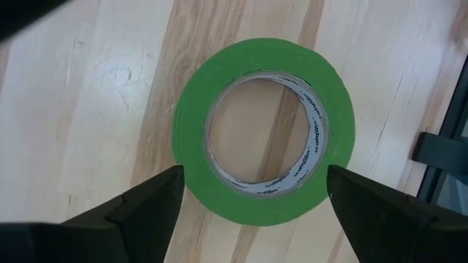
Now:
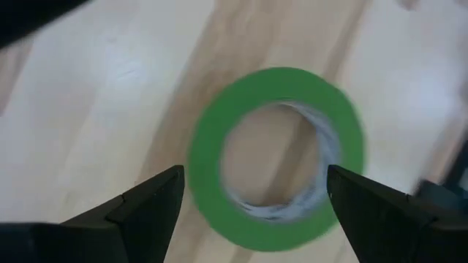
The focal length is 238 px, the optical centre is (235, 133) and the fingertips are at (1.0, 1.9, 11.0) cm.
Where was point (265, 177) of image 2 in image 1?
[257, 153]
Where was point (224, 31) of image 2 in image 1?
[190, 13]
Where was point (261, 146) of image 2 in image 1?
[248, 122]
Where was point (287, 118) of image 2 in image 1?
[271, 89]
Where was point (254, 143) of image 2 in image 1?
[240, 120]
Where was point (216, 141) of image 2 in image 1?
[200, 124]
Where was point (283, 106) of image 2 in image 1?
[263, 78]
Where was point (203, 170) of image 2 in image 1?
[192, 155]
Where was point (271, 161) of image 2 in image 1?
[260, 136]
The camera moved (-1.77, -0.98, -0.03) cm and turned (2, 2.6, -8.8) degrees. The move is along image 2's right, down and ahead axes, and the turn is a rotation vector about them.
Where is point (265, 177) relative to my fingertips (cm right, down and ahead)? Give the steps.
In image 1: (257, 153)
Lens distortion: small
With the camera's turn undone = (257, 153) rotated by (-2, -2.6, 8.8) degrees = (242, 164)
Shift in x = 242 - 265 = -23 px
Pixels from centre = 242 - 235 = 7 px
Depth = (focal length × move right - pixels from centre × move ahead) / shift = (238 × (-1.77) - 7 × (-0.03)) / (-23) = (-421.26 - (-0.21)) / (-23) = -421.05 / (-23) = 18.3 cm
Right of the camera = (x - centre x) × depth / focal length = (265 - 235) × 18.3 / 238 = 2.3 cm
Down from the camera = (y - centre y) × depth / focal length = (177 - 133) × 18.3 / 238 = 3.4 cm
Offset = (right, down, depth) - fingertips = (2.3, 3.4, 18.3) - (1.0, 1.9, 11.0) = (1.3, 1.5, 7.3) cm
Would the fingertips close on that exact spot? no
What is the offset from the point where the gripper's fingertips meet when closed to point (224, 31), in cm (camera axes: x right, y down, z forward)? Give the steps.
In image 1: (190, 13)
Lens distortion: small
With the camera's turn undone = (190, 13) rotated by (-2, -2.6, 8.8) degrees = (198, 16)
Shift in x = 198 - 224 = -26 px
Pixels from centre = 198 - 235 = -37 px
Depth = (focal length × move right - pixels from centre × move ahead) / shift = (238 × (-1.77) - (-37) × (-0.03)) / (-26) = (-421.26 - 1.11) / (-26) = -422.37 / (-26) = 16.2 cm
Right of the camera ≈ -0.8 cm
Down from the camera ≈ -7.1 cm
Offset = (right, down, depth) - fingertips = (-0.8, -7.1, 16.2) - (1.0, 1.9, 11.0) = (-1.8, -9.0, 5.2) cm
Would the fingertips close on that exact spot? no
